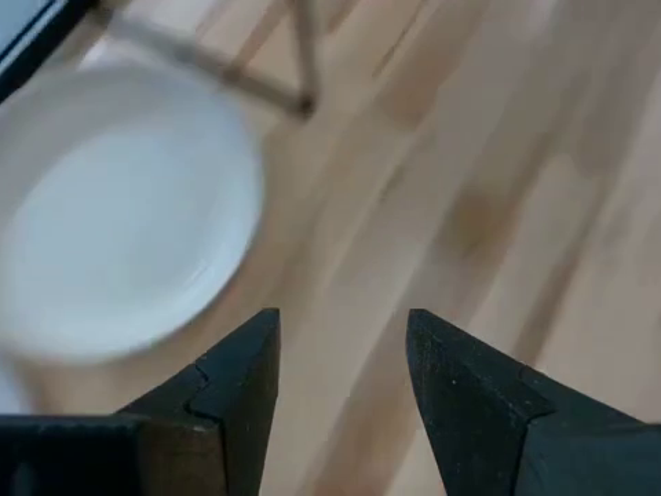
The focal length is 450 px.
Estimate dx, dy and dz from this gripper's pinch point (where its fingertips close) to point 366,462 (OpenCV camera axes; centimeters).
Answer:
(1.6, 10.1, 14.1)

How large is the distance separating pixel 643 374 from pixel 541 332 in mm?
61

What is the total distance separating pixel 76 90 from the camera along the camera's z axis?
11.72 inches

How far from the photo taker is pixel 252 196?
0.900 feet

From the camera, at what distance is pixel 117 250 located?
0.933 ft

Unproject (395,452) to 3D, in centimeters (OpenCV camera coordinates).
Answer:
(3.7, 11.6, 25.3)

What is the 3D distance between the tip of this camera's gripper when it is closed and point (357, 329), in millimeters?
168

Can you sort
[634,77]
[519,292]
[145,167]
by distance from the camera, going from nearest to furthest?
[519,292], [145,167], [634,77]

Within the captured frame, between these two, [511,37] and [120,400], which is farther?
[511,37]

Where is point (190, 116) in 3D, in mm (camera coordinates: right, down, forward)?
(-98, -92, 307)

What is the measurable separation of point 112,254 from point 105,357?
0.066 metres

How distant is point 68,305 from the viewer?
270 millimetres

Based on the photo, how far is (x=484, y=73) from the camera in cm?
33.4

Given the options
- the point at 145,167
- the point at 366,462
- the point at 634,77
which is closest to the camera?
the point at 366,462

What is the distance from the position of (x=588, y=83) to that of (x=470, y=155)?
10.9cm

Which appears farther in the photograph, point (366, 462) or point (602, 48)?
point (602, 48)

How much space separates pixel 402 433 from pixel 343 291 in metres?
0.089

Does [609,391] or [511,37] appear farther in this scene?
[511,37]

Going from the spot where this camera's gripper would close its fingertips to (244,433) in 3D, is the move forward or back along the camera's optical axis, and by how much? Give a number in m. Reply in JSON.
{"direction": "back", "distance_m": 0.044}

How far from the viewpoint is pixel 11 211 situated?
288 millimetres

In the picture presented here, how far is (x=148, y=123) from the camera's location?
0.312 meters

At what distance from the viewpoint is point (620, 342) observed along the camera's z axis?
27.4cm

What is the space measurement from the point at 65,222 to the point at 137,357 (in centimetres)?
10.6

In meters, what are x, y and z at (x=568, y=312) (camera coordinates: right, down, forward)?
(0.145, 0.039, 0.279)

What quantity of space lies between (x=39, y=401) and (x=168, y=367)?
0.080 m

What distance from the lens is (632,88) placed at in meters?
0.331

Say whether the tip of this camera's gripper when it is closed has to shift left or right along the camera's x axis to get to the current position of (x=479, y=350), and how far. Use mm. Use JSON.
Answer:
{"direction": "right", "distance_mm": 23}
